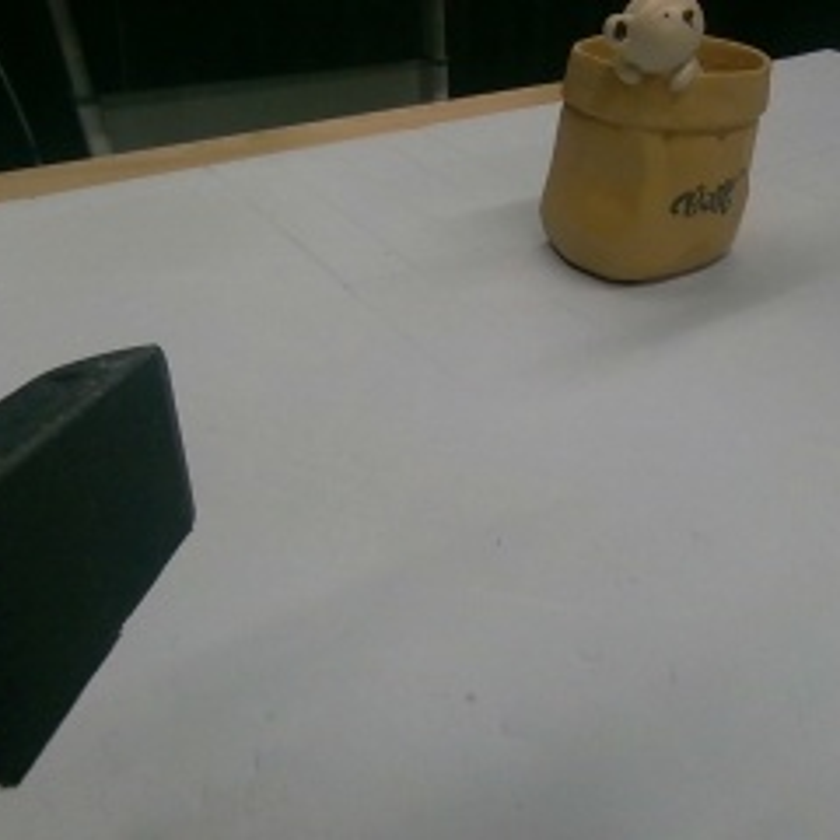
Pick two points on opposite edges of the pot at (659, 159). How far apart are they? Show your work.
True span: about 7.5 cm
Edges: (559, 123), (752, 160)
Span in pixels = sqrt((752 - 559)^2 + (160 - 123)^2) = 197 px
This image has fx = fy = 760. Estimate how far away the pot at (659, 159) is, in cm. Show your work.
Depth = focal length * true span / span in pixels = 760 * 7.5 / 197 = 28.9 cm
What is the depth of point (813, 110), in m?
0.503
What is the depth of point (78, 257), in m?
0.298
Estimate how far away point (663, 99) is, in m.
0.257
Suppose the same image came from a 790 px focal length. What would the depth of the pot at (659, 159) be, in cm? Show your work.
Depth = focal length * true span / span in pixels = 790 * 7.5 / 197 = 30.1 cm
